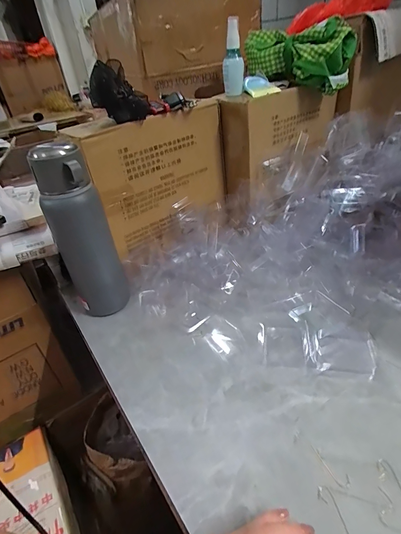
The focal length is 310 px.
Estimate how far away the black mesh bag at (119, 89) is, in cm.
50.9
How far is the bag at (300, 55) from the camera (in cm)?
60.6
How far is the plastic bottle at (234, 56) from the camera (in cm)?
58.5
